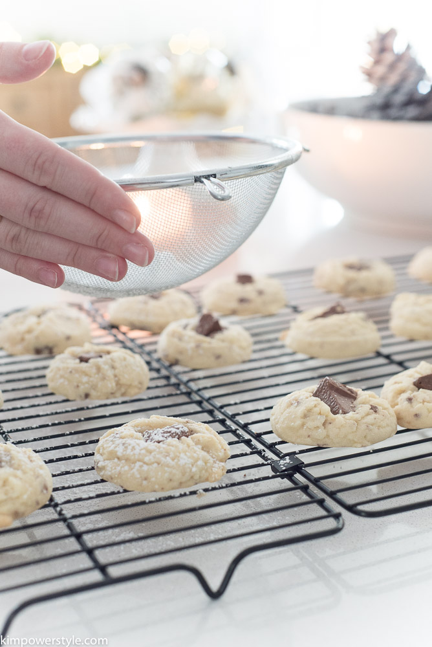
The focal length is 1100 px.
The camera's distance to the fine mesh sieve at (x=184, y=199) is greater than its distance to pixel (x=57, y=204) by 0.081 metres.
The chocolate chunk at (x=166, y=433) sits 0.490 metres from the camera.
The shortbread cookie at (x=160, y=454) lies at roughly 0.473 metres from the camera.
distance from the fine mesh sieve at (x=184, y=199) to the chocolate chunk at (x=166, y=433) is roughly 0.113 metres
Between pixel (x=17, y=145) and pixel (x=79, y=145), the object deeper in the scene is pixel (x=79, y=145).
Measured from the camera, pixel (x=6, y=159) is 0.436 metres away.
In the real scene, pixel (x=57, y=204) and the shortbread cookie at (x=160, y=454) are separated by 0.115 metres, point to point.
